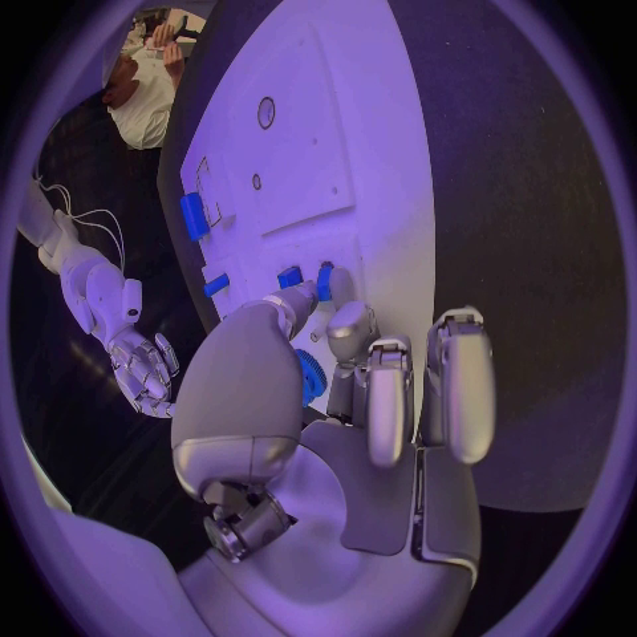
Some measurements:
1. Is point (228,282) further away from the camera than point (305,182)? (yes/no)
yes
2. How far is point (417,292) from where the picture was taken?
Approximately 4.3 inches.
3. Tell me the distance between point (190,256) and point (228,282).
Straight line: 10.8 inches.
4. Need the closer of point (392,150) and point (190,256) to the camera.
The nearer one is point (392,150).
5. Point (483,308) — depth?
3.4 inches.
